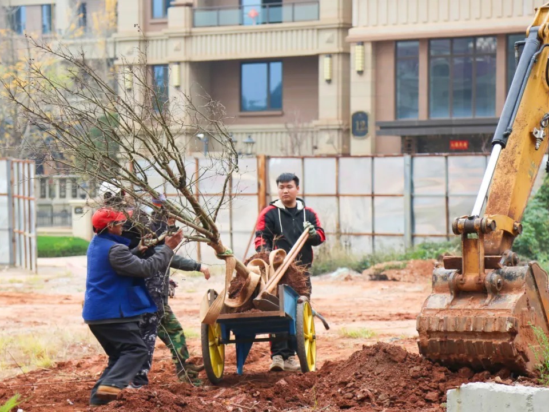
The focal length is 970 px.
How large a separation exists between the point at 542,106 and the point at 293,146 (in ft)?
88.5

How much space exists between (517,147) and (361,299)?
31.7ft

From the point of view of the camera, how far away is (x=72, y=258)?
2645cm

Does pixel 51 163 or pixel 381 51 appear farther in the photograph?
pixel 381 51

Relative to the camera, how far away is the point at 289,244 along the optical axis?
33.2ft

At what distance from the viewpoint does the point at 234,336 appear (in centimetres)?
966

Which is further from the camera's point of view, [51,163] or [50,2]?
[50,2]

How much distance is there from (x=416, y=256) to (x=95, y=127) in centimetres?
1374

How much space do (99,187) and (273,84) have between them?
102 ft

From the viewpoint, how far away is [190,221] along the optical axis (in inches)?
322

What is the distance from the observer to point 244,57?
121ft

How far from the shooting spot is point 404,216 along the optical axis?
21.7m

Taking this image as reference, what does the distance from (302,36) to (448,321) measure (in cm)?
2948

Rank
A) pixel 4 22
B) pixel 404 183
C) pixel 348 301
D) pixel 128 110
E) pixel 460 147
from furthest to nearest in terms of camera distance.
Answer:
pixel 4 22
pixel 460 147
pixel 404 183
pixel 348 301
pixel 128 110

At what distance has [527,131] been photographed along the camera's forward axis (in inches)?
319

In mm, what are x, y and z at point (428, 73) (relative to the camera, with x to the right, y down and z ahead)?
(5269, -4527, 33267)

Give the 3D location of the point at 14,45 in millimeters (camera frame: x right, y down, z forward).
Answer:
(-11779, -7270, 43929)

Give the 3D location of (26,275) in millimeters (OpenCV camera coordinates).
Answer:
(-5650, 1580, 22045)

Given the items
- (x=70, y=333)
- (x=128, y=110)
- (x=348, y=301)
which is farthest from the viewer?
(x=348, y=301)

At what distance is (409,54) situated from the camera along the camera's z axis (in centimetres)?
3339

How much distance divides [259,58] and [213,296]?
29.9m

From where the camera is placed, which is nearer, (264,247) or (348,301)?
(264,247)

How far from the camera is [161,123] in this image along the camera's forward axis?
7.80m
